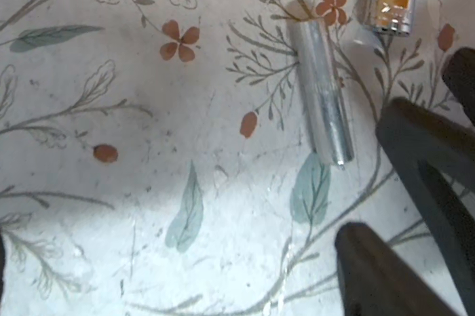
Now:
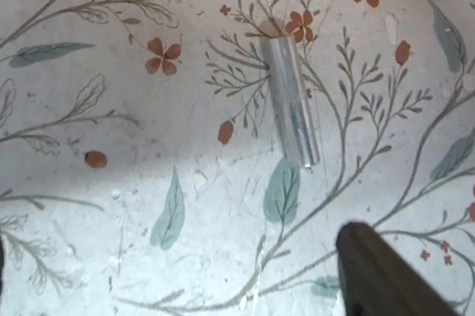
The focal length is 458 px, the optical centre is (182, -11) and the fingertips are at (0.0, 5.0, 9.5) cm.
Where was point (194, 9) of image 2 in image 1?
out of view
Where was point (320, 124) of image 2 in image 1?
[353, 116]
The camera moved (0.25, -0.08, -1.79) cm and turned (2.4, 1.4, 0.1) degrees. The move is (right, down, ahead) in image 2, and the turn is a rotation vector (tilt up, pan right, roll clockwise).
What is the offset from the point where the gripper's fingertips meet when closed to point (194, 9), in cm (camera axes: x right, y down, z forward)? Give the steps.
Same point in image 1: out of view, so can't triangulate
Depth by eye ≈ 17.8 cm
Right of the camera = (x − centre x) × depth ÷ focal length = (194 − 182) × 17.8 ÷ 458 = 0.5 cm
Down from the camera = (y − centre y) × depth ÷ focal length = (9 − (-11)) × 17.8 ÷ 458 = 0.8 cm
From the fingertips = (right, down, depth) − fingertips = (0.5, 0.8, 17.8) − (0.0, 5.0, 9.5) = (0.5, -4.2, 8.3) cm
If I closed now, would that point be between the fingertips? no
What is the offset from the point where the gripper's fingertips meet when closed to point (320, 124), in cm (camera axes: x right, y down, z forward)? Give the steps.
Same point in image 1: (353, 116)
Lens distortion: small
With the camera's turn undone = (353, 116) rotated by (-2.4, -1.4, -0.1) degrees = (343, 135)
Disparity in x = 343 − 320 = 23 px
Pixels from centre = 343 − 182 = 161 px
Depth = (focal length × move right − pixels from centre × move ahead) ÷ disparity = (458 × 0.25 − 161 × (-1.79)) ÷ 23 = (114.5 − (-288.19)) ÷ 23 = 402.69 ÷ 23 = 17.5 cm
Right of the camera ≈ 5.3 cm
Down from the camera ≈ 4.9 cm
From the fingertips = (right, down, depth) − fingertips = (5.3, 4.9, 17.5) − (0.0, 5.0, 9.5) = (5.3, -0.1, 8.0) cm
If I closed now, would that point be between the fingertips? no
